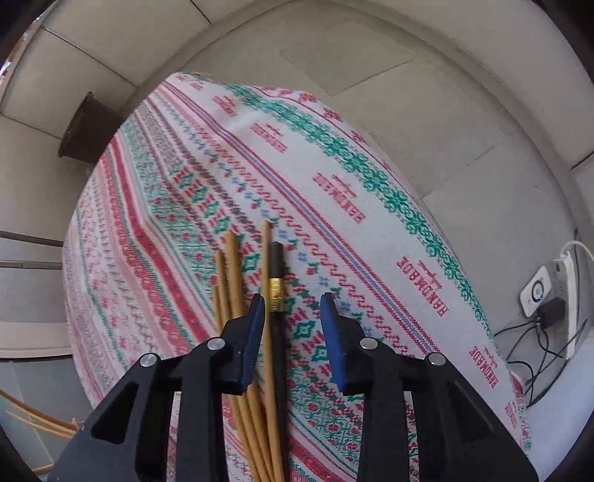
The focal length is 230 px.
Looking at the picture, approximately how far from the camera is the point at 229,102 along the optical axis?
0.17m

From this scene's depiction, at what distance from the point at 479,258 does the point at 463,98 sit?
1.187 feet

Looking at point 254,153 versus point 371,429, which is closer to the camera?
point 371,429

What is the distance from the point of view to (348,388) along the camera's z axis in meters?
0.06

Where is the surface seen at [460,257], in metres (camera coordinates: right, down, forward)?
(0.285, 0.022, 0.314)

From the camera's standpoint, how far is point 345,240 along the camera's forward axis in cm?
12.7

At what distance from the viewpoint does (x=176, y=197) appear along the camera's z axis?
16.7cm

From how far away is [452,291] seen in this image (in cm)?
10.2

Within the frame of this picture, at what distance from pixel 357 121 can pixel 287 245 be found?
15.38 inches

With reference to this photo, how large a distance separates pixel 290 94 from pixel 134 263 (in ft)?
0.68

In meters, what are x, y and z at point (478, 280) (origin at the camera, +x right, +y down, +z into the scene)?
(0.321, 0.061, 0.297)

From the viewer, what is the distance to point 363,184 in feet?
0.41

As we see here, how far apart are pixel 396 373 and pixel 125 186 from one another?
0.935ft

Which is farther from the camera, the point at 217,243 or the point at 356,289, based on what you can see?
the point at 217,243

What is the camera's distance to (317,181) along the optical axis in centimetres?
13.6

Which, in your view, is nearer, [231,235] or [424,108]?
[231,235]

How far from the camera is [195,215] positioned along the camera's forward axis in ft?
0.54
